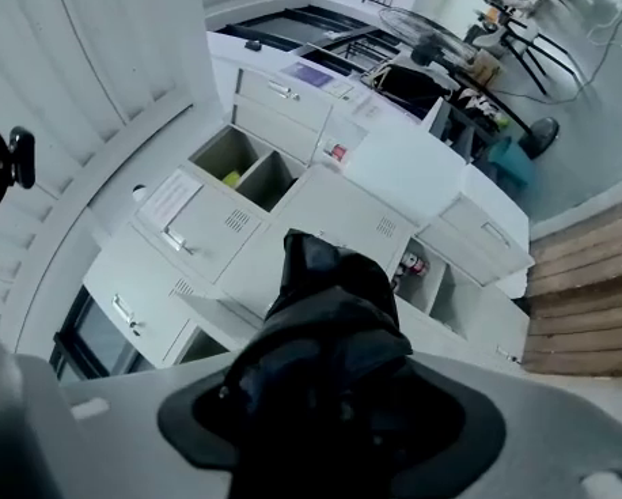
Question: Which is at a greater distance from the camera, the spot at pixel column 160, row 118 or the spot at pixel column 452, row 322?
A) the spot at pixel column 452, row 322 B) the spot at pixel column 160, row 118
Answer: B)

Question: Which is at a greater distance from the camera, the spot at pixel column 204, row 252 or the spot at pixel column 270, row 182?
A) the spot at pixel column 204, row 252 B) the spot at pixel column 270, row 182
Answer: B)

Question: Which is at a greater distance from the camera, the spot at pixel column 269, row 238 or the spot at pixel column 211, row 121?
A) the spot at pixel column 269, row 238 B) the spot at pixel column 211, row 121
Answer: B)

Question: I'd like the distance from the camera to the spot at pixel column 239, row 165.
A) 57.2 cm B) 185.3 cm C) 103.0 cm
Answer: C)

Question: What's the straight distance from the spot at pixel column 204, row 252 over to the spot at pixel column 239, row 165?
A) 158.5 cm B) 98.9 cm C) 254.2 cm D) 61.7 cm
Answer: D)

